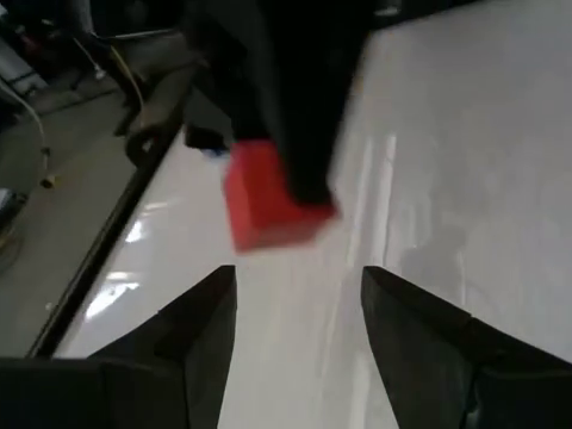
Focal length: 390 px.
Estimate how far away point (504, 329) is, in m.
0.244
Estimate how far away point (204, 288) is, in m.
0.088
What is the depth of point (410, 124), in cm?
38.8
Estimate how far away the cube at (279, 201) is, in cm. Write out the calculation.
Real span ≈ 3.5 cm
Edge pixels: (269, 141), (287, 244)
Apparent span = √((287 − 269)² + (244 − 141)²) = 105 px
Distance from the camera = focal length × real span / apparent span = 390 × 3.5 / 105 = 13.0 cm
